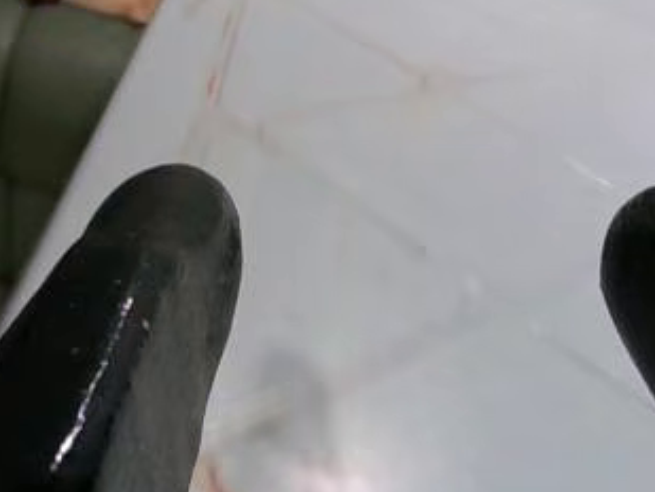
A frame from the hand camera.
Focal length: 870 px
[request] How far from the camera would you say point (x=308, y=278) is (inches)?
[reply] 10.1 inches
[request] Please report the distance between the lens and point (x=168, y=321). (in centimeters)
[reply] 7.5 centimeters
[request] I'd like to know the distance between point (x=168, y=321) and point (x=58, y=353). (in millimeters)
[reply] 11 millimeters
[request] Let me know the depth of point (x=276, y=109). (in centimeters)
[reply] 33.5 centimeters
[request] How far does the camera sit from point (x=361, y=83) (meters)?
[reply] 0.374 meters
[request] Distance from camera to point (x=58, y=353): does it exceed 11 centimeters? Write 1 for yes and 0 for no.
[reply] 0
